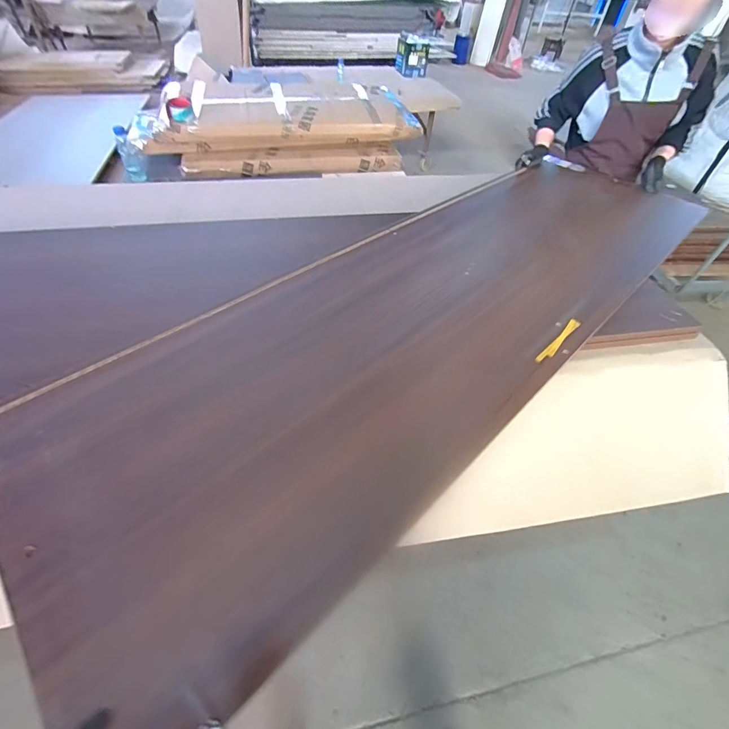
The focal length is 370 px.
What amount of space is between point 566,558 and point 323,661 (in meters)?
0.800

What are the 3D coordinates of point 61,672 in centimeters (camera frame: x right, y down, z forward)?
(-31.9, 32.5, 39.0)

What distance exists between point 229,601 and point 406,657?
88.7cm

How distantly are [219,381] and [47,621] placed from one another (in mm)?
365

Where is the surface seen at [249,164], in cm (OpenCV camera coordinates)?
(-45.9, -80.0, 147.9)

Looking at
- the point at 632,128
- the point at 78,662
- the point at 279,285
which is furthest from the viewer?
the point at 632,128

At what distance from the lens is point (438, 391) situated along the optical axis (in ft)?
2.174

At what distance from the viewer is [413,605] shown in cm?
112.2

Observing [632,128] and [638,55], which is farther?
[632,128]

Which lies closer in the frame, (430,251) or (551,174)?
(430,251)

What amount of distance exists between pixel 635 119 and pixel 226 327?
1.448 metres

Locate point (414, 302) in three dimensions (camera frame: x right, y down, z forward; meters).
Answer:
(0.110, -0.136, 0.812)

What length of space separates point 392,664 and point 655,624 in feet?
2.754

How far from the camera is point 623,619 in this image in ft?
3.775

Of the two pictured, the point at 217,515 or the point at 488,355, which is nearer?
the point at 217,515

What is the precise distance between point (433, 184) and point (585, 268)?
0.864 metres

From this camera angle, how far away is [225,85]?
224.4 centimetres

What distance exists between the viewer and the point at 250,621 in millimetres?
428

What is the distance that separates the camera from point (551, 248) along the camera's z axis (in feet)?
3.225

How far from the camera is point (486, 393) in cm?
66.2

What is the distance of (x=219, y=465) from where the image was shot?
21.95 inches

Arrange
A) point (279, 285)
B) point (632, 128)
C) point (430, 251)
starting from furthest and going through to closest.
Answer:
point (632, 128) > point (430, 251) > point (279, 285)

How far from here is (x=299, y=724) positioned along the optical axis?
970mm
